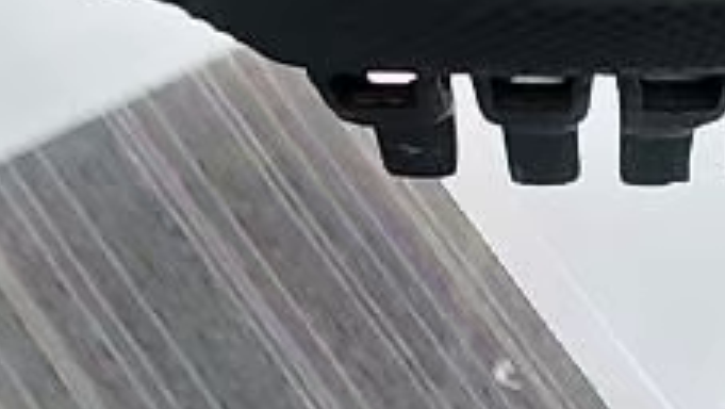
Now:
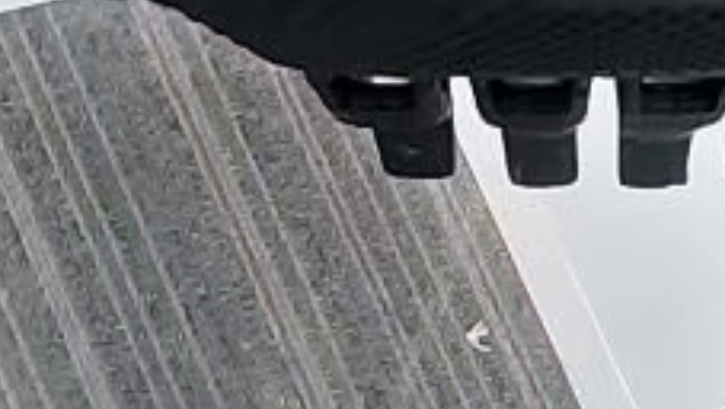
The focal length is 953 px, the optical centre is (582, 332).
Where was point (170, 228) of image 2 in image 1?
[193, 331]
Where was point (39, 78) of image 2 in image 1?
[44, 217]
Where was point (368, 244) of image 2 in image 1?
[381, 306]
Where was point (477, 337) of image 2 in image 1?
[504, 374]
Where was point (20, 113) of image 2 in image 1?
[32, 254]
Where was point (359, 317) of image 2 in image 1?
[387, 379]
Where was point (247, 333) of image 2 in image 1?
out of view
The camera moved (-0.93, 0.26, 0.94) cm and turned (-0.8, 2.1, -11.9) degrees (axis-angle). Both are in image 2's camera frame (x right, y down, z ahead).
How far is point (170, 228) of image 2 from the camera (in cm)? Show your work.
Match in image 1: (193, 331)
Lens distortion: small
Without the rotation = (193, 331) rotated by (0.8, -2.1, 11.9) degrees = (162, 232)
Parallax in x = 162 − 170 = -8 px, too small to triangulate
Depth by eye ≈ 63.4 cm
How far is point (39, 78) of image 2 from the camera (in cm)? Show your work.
Match in image 1: (44, 217)
Lens distortion: small
Without the rotation = (44, 217) rotated by (0.8, -2.1, 11.9) degrees = (34, 86)
Parallax in y = 86 − 78 = 8 px, too small to triangulate
Depth by eye ≈ 63.0 cm
